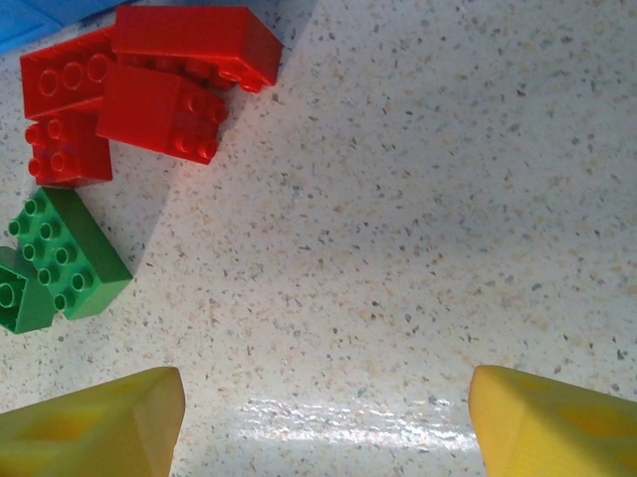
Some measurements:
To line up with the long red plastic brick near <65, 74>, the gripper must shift left.
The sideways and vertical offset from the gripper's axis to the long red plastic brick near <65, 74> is 12 cm to the left and 6 cm up.
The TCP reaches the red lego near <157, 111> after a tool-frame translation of 7 cm to the left, 5 cm up and 10 cm forward.
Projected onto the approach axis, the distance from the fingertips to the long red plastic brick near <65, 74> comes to 13 cm.
